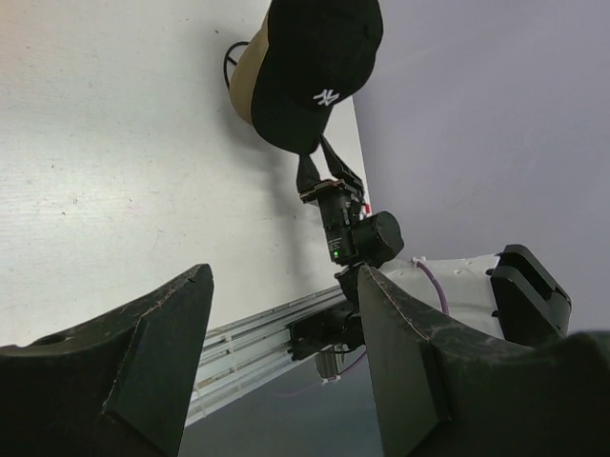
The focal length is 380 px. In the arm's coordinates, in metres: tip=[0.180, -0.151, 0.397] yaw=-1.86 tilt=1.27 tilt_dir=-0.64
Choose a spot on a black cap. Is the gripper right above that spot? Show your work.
Black cap: at (325, 42)
Where the gripper would land: (30, 299)
Offset right in the image ≈ 0.236 m
Offset up in the image ≈ 0.346 m
Image right, in the arm's axes = (cos(yaw), sin(yaw)) = (cos(-1.86), sin(-1.86)) = (-0.285, -0.958)
Image up, in the arm's axes = (-sin(yaw), cos(yaw)) = (0.958, -0.285)
Move = offset right × image right + offset up × image up = 0.236 × (-0.285, -0.958) + 0.346 × (0.958, -0.285) = (0.264, -0.325) m
New position = tip + move = (0.180, -0.151) + (0.264, -0.325) = (0.444, -0.476) m
Length of the move = √(0.264² + (-0.325)²) = 0.419 m
Lined up (within 0.02 m)? 0.419 ≥ 0.02, so no
